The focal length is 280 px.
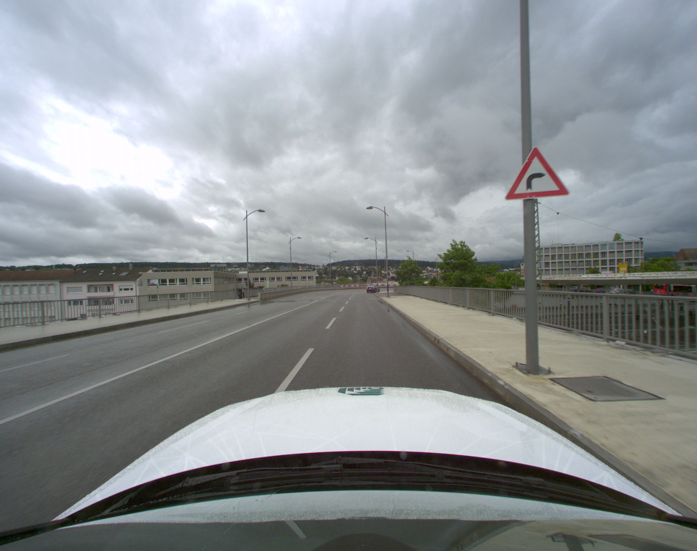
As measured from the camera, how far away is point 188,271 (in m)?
62.7

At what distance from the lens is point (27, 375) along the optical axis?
5144mm

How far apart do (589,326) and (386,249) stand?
21165 mm

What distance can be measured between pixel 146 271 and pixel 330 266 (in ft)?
138

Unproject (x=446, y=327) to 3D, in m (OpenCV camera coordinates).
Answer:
(2.83, 1.49, 7.95)

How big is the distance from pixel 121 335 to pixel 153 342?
2.63 meters

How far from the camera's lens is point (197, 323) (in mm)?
11920

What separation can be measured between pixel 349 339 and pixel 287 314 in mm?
7377

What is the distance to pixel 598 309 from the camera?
5.54 m

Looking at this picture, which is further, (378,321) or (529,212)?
(529,212)

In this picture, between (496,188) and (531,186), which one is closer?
(531,186)

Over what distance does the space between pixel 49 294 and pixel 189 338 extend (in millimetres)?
76097

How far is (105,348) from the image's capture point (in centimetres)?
739

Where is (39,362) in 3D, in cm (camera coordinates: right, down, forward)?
(-655, 183, 610)

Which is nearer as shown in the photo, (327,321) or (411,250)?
(327,321)

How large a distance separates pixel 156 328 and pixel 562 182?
44.0 ft

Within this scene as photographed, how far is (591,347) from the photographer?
16.2 feet

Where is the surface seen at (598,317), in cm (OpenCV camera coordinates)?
(511, 86, 551)

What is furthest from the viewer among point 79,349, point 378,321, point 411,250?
point 411,250

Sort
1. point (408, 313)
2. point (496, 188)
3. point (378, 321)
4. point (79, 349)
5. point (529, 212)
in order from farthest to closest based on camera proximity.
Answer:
1. point (529, 212)
2. point (408, 313)
3. point (378, 321)
4. point (79, 349)
5. point (496, 188)

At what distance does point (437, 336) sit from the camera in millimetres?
6840

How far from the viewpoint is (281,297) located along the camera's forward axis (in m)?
33.5

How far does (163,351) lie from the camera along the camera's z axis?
663cm
